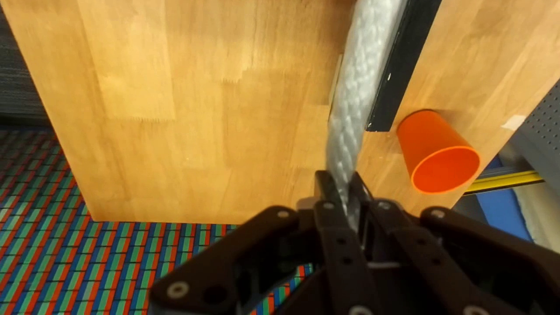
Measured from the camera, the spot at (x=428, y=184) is 0.385 m away.
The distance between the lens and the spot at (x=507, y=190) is 1.010 m.
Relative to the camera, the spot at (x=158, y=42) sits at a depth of 0.325 m.
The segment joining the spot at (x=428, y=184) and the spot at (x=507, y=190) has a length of 0.824 m.
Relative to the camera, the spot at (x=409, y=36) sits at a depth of 0.278 m.
